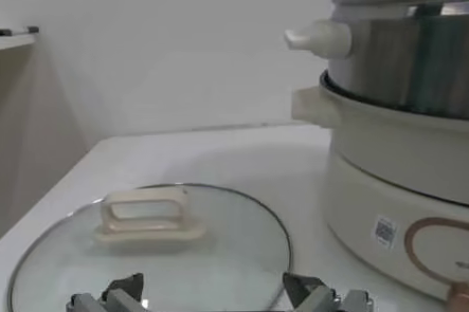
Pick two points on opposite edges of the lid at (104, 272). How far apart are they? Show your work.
Real size ≈ 28.5 cm
Edge pixels: (7, 297), (284, 227)
Size in the image = √((284 - 7)² + (297 - 227)²) = 286 px
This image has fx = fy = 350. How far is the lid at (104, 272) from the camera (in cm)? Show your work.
Depth = focal length × real size / size in the image = 350 × 28.5 / 286 = 34.9 cm
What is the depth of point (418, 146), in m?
0.226
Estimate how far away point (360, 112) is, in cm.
25.7
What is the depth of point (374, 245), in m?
0.283
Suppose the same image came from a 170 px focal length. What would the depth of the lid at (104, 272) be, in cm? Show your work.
Depth = focal length × real size / size in the image = 170 × 28.5 / 286 = 16.9 cm
